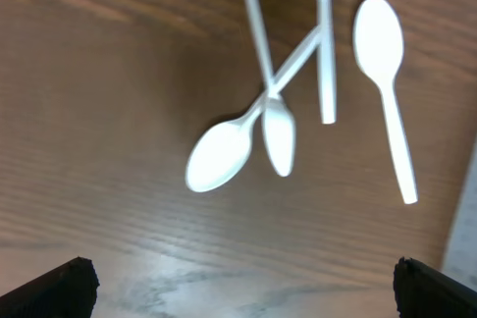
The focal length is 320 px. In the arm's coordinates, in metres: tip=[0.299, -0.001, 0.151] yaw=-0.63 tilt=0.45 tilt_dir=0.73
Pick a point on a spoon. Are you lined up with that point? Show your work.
Spoon: at (378, 33)
Spot straight below the gripper: (220, 201)
Error right in the picture ≈ 0.122 m
Error up in the picture ≈ 0.135 m
Picture right, in the arm's axes = (cos(yaw), sin(yaw)) = (cos(-0.63), sin(-0.63)) = (0.808, -0.589)
Picture up, in the arm's axes = (-sin(yaw), cos(yaw)) = (0.589, 0.808)
Move = error right × picture right + error up × picture up = 0.122 × (0.808, -0.589) + 0.135 × (0.589, 0.808) = (0.178, 0.037) m
New position = tip + move = (0.299, -0.001) + (0.178, 0.037) = (0.477, 0.036) m
Distance to move = √(0.178² + 0.037²) = 0.182 m
Lined up (within 0.02 m)? 0.182 ≥ 0.02, so no
